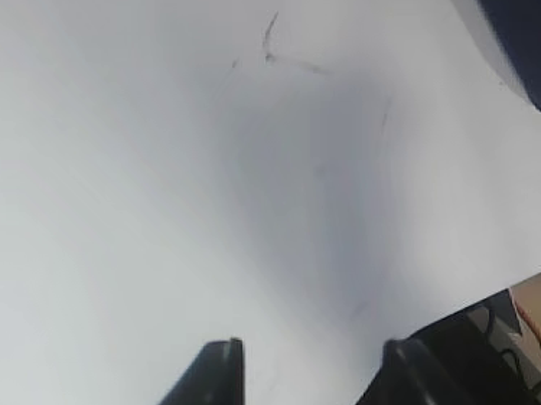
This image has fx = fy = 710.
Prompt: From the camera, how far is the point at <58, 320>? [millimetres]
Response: Approximately 305 millimetres.

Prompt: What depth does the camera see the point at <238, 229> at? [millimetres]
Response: Somewhere near 314 millimetres.

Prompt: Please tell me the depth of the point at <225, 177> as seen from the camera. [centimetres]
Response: About 30.9 centimetres from the camera.

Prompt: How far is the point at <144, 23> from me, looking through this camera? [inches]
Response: About 11.6 inches.

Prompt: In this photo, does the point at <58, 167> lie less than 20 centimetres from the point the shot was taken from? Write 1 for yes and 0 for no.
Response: 0

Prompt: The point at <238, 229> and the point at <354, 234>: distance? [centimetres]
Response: Best guess: 5.5 centimetres.

